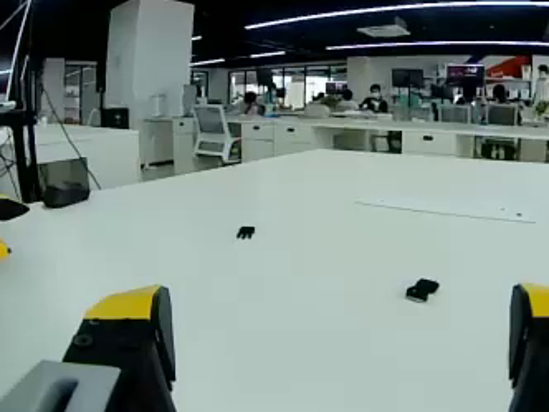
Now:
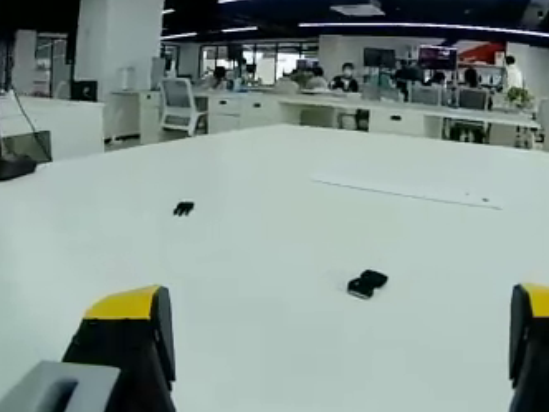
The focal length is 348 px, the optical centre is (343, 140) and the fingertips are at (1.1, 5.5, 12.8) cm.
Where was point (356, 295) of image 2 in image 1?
[413, 300]
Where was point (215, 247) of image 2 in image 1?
[276, 266]
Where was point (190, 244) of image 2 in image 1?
[252, 264]
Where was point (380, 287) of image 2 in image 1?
[434, 293]
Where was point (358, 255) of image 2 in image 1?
[408, 266]
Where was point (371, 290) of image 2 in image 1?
[426, 295]
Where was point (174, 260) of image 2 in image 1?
[236, 279]
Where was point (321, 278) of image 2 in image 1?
[377, 292]
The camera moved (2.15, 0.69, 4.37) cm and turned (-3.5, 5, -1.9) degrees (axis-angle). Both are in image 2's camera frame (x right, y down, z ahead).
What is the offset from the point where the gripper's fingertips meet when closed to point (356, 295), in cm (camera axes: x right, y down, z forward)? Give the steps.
In image 1: (413, 300)
Lens distortion: too large to triangulate
Depth ~ 25.3 cm
Right of the camera ~ 1.0 cm
Down from the camera ~ 12.1 cm
From the fingertips = (right, down, depth) - fingertips = (1.0, 12.1, 25.3) - (1.1, 5.5, 12.8) = (-0.1, 6.6, 12.5) cm
Would the fingertips close on that exact spot? no
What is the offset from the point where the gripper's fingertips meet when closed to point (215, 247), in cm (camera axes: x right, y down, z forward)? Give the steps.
In image 1: (276, 266)
Lens distortion: too large to triangulate
Depth ~ 31.9 cm
Right of the camera ~ -12.7 cm
Down from the camera ~ 10.7 cm
From the fingertips = (right, down, depth) - fingertips = (-12.7, 10.7, 31.9) - (1.1, 5.5, 12.8) = (-13.8, 5.2, 19.1) cm
Would the fingertips close on that exact spot? no
